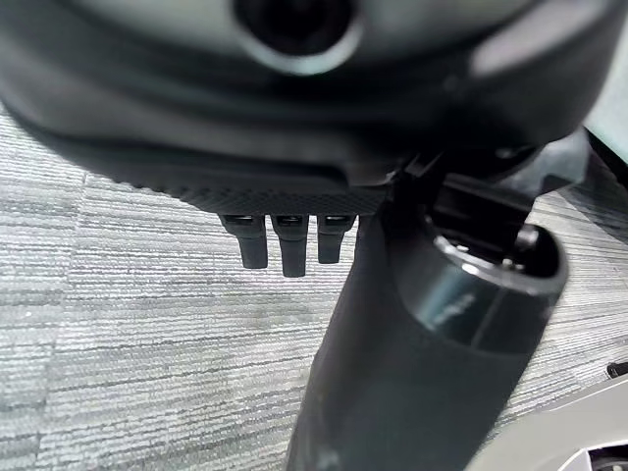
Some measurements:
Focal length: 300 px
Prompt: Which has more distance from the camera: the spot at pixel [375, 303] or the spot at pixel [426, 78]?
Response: spot at pixel [375, 303]

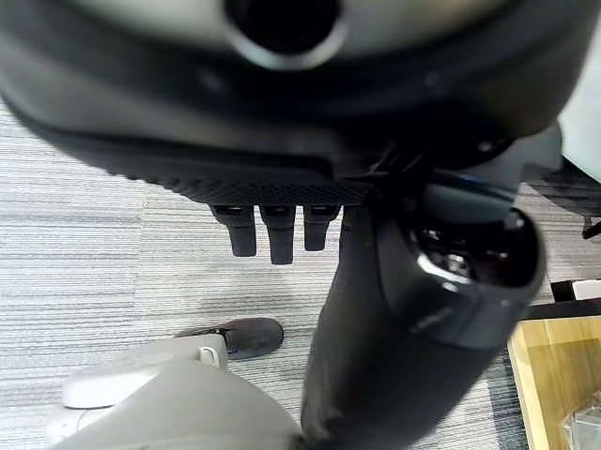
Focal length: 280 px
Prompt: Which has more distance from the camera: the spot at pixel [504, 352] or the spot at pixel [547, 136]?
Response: spot at pixel [504, 352]

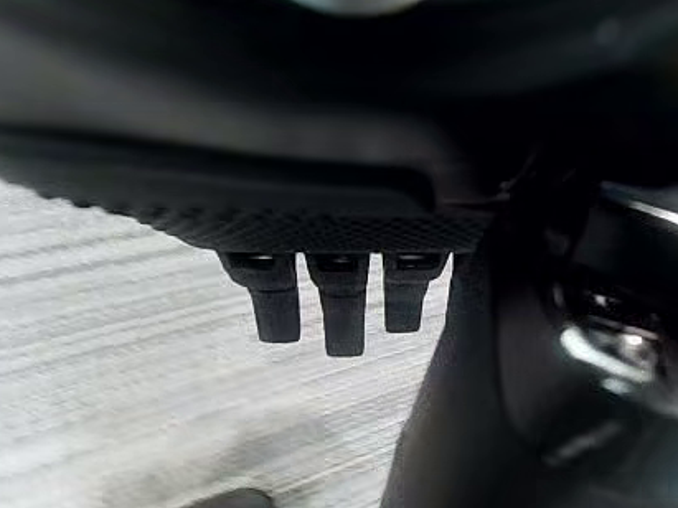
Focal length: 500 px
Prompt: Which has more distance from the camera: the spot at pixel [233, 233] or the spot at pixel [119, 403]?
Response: spot at pixel [119, 403]

